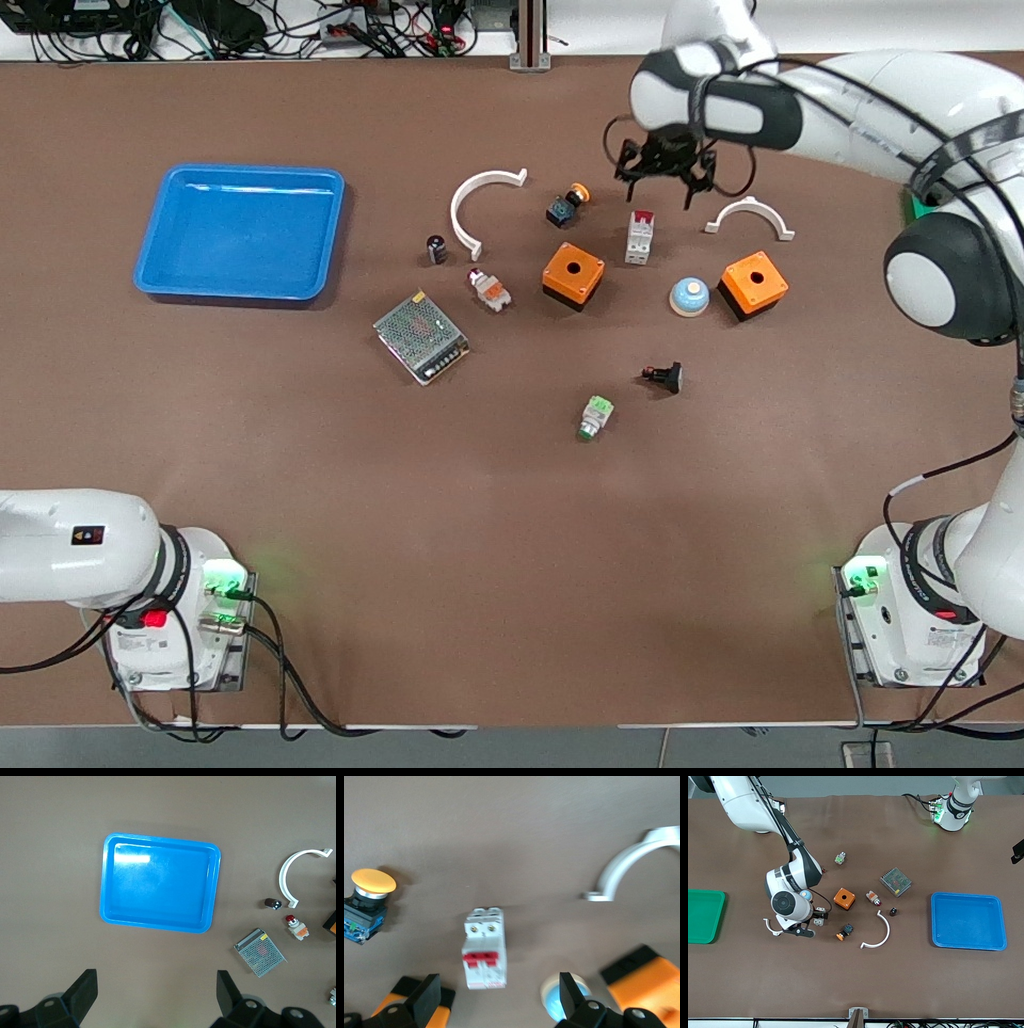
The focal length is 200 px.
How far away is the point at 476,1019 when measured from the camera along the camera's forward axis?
0.299 metres

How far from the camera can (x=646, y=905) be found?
0.798ft

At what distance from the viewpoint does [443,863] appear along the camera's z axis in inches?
8.82

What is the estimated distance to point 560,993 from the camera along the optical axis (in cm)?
14.4

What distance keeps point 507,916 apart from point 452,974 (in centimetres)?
11.2

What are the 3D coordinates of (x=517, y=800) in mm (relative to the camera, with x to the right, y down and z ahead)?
(4, -103, 204)

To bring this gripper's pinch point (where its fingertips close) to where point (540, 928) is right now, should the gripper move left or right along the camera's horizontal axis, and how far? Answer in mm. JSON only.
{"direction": "right", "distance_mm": 45}

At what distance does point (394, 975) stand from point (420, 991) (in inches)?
7.33

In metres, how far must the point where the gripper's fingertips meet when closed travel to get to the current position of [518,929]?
0.093

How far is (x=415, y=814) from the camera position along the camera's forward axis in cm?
20.7

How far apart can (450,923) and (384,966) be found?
0.114 metres

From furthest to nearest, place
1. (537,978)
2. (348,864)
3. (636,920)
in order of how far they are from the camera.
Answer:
1. (537,978)
2. (636,920)
3. (348,864)

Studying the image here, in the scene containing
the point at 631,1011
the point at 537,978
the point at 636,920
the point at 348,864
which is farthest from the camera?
the point at 537,978

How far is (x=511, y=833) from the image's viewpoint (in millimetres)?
215

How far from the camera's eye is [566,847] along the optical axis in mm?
220

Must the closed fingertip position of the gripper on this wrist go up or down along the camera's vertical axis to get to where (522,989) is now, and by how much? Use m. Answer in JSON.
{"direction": "down", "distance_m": 0.061}

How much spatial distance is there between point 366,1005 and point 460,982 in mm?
143

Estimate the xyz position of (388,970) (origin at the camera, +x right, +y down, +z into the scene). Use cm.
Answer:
(-16.7, 9.1, 26.9)

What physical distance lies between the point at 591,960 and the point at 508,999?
12.8 centimetres

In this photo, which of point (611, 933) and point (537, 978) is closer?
point (611, 933)

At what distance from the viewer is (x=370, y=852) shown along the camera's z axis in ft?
0.718

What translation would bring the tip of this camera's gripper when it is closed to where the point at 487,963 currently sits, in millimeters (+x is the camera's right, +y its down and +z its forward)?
(-13, -3, 24)

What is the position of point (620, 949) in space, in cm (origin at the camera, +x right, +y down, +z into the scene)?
(14.0, 6.1, 26.3)

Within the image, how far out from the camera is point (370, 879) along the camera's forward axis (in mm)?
203

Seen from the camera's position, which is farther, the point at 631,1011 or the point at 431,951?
the point at 431,951

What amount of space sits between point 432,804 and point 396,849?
6.3cm

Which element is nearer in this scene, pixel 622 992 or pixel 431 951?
pixel 622 992
